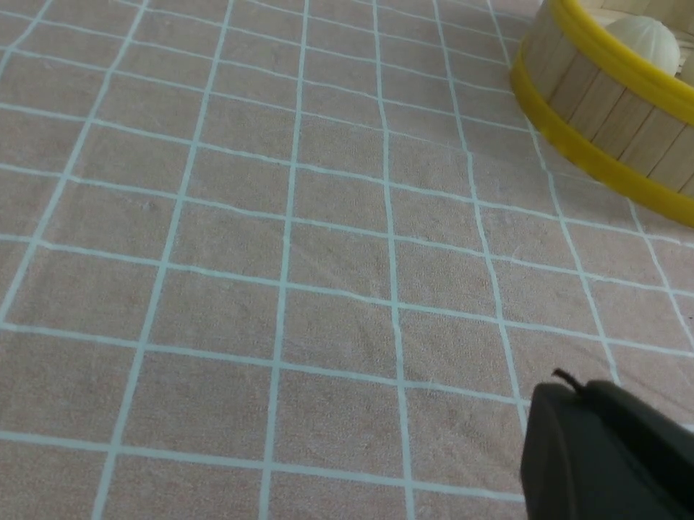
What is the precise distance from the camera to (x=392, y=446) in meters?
0.23

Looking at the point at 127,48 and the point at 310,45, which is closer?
the point at 127,48

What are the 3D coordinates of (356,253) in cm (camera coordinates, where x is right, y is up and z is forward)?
(0.4, 0.3, 29.4)

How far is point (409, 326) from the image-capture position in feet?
0.90

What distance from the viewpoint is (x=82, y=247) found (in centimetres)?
25.5

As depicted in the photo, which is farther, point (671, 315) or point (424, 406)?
point (671, 315)

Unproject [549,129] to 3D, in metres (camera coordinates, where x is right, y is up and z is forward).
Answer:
(0.122, 0.079, 0.402)

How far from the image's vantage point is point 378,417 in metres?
0.24

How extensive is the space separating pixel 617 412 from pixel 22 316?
199 mm

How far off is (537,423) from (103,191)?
224 millimetres

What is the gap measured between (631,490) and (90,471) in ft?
0.54

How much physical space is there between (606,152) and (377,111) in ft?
0.43

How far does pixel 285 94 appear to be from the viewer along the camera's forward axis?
0.37m

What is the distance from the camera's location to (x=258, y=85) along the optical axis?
1.200ft

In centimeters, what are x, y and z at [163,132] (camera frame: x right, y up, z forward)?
(-8.9, 6.2, 31.6)

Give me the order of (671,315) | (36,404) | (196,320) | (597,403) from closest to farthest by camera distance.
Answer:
(597,403)
(36,404)
(196,320)
(671,315)

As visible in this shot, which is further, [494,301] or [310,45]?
[310,45]

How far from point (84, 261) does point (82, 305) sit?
0.02m

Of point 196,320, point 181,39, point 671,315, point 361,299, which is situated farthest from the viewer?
point 181,39

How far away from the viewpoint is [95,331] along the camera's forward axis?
0.23m

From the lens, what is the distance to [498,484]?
0.23 meters

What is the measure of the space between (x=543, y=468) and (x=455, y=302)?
185 mm

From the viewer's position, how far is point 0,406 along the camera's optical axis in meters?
0.20
